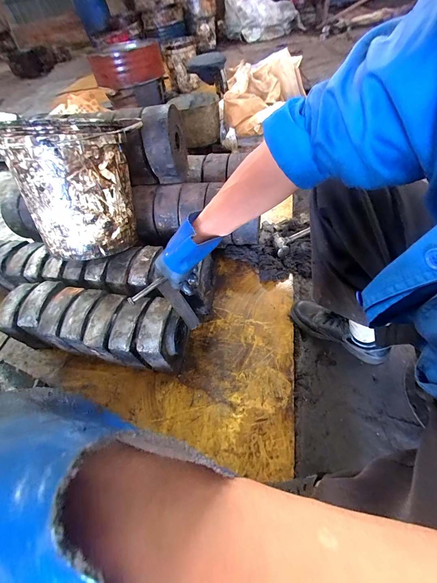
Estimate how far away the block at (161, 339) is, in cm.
68.9
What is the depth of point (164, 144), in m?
0.812
